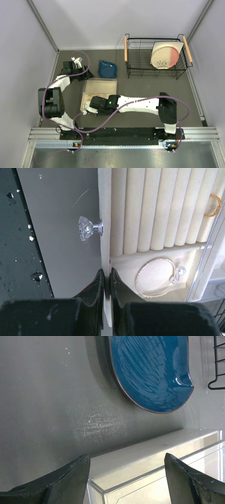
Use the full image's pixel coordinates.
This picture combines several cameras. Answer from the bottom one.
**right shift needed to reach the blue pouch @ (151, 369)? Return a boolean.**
true

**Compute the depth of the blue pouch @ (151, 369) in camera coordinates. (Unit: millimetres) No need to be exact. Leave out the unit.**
247

